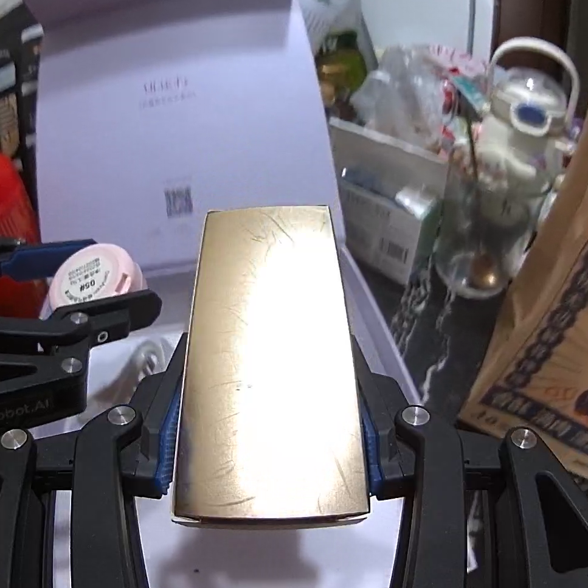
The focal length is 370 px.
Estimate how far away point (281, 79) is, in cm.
25.6
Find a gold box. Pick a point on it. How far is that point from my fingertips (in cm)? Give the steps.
Where the fingertips would meet: at (272, 347), depth ≈ 12.9 cm
Gold box: at (268, 447), depth ≈ 7.7 cm
Ahead = object depth − fingertip depth = 7.7 − 12.9 = -5.2 cm
Right of the fingertips ≈ -0.1 cm
Down from the fingertips ≈ 1.0 cm
Total distance = √(ahead² + right² + down²) = √((-5.2)² + (-0.1)² + 1.0²) = 5.3 cm
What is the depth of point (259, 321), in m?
0.100
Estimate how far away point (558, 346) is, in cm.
13.5
